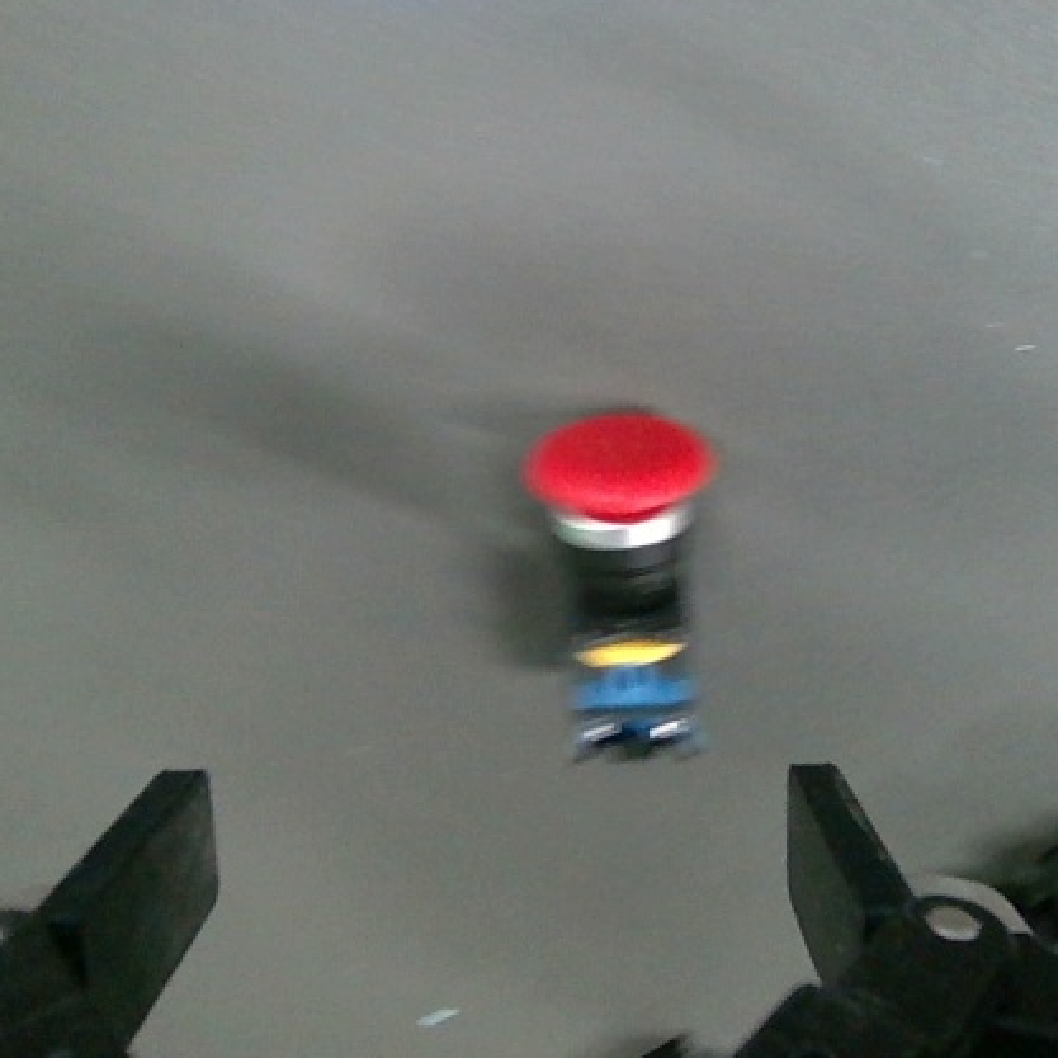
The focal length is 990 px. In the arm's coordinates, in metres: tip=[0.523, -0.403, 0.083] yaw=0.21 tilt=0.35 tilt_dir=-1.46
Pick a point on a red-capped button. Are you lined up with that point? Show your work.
Red-capped button: at (622, 468)
Spot straight below the gripper: (536, 552)
Error right in the picture ~ 0.021 m
Error up in the picture ~ 0.035 m
Picture right, in the arm's axes = (cos(yaw), sin(yaw)) = (cos(0.21), sin(0.21)) = (0.978, 0.208)
Picture up, in the arm's axes = (-sin(yaw), cos(yaw)) = (-0.208, 0.978)
Move = error right * picture right + error up * picture up = 0.021 * (0.978, 0.208) + 0.035 * (-0.208, 0.978) = (0.013, 0.039) m
Goal = tip + move = (0.523, -0.403) + (0.013, 0.039) = (0.536, -0.364) m
Length of the move = sqrt(0.013**2 + 0.039**2) = 0.041 m
Lined up (within 0.02 m)? 0.041 >= 0.02, so no
